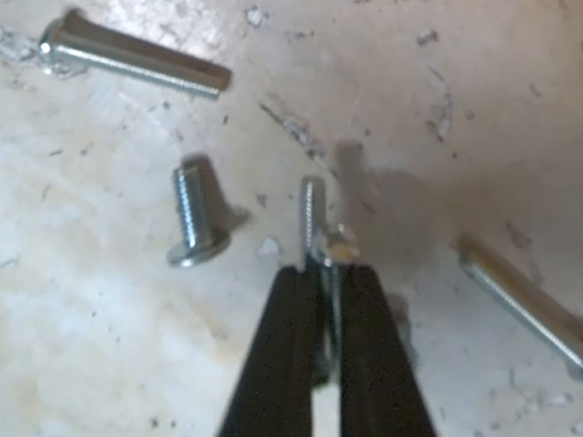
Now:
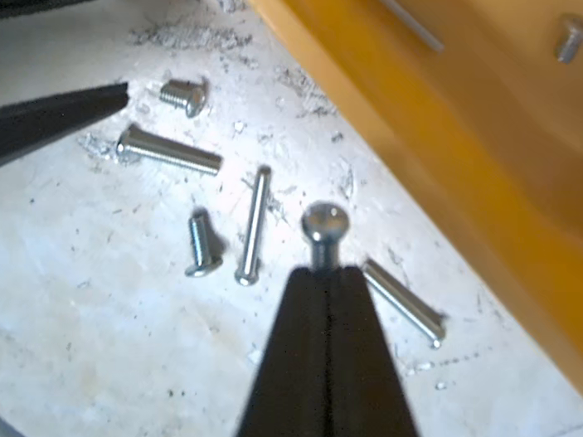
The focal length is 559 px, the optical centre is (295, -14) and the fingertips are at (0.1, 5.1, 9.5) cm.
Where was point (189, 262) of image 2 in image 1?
[176, 238]
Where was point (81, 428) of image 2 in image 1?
out of view
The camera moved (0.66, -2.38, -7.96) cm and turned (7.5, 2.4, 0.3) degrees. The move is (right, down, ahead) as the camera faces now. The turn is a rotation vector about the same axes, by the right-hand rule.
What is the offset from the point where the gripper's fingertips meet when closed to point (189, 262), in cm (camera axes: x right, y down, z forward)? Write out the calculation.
Match in image 1: (176, 238)
Lens distortion: small, but non-square pixels can throw off triangulation
Depth ≈ 18.4 cm
Right of the camera ≈ -3.5 cm
Down from the camera ≈ 8.5 cm
From the fingertips = (right, down, depth) - fingertips = (-3.5, 8.5, 18.4) - (0.1, 5.1, 9.5) = (-3.6, 3.4, 8.9) cm
Is that point where the fingertips would close? no
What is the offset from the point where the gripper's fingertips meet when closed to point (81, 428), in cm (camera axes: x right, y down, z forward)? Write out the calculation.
Match in image 1: out of view, so can't triangulate
Depth ≈ 18.6 cm
Right of the camera ≈ -7.2 cm
Down from the camera ≈ 13.8 cm
From the fingertips = (right, down, depth) - fingertips = (-7.2, 13.8, 18.6) - (0.1, 5.1, 9.5) = (-7.3, 8.7, 9.1) cm
Is that point where the fingertips would close? no
